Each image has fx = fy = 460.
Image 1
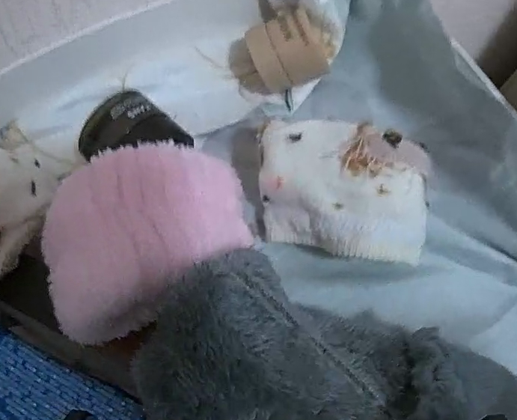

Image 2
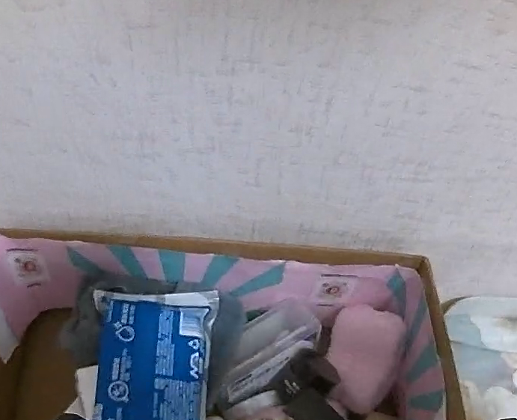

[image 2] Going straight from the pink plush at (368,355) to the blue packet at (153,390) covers 6.3 in.
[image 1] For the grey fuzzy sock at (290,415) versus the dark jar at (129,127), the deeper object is the dark jar.
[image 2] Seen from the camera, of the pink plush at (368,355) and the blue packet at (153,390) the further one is the pink plush.
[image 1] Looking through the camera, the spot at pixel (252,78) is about 9.0 in away.
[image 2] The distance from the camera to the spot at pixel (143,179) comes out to 10.7 in.
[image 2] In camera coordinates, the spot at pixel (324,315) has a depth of 12.8 in.
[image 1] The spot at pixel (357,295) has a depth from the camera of 6.8 in.
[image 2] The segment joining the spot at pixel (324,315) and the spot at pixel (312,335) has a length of 0.8 in.
